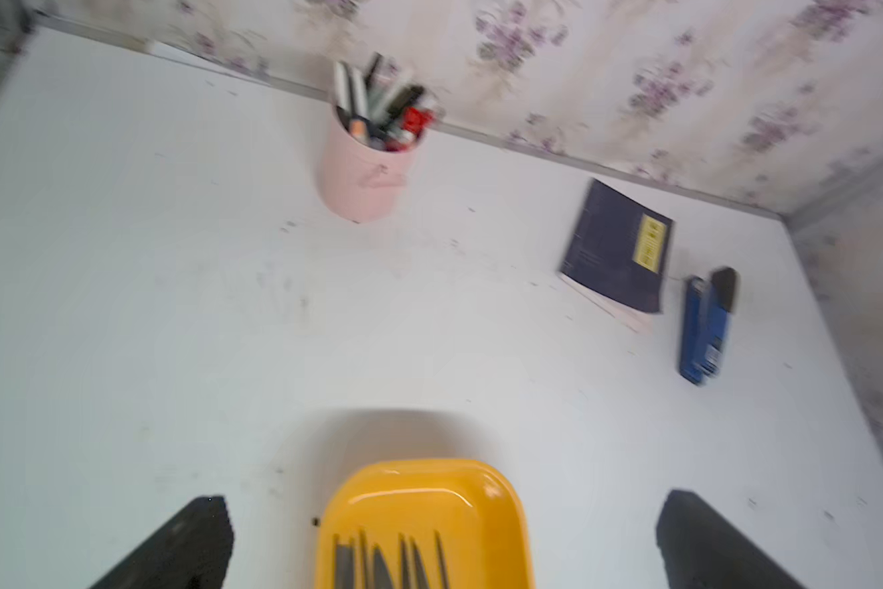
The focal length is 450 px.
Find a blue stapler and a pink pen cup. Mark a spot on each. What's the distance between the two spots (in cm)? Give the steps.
Blue stapler: pixel (711, 297), depth ≈ 60.3 cm
Pink pen cup: pixel (363, 174), depth ≈ 44.7 cm
Offset across the image ≈ 45.5 cm
Depth offset = 60.3 - 44.7 = 15.6 cm
Straight-line distance = sqrt(offset across the image^2 + depth offset^2) = sqrt(45.5^2 + 15.6^2) = 48.1 cm
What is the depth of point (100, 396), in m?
0.358
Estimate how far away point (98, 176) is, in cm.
43.3
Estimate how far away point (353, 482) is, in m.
0.350
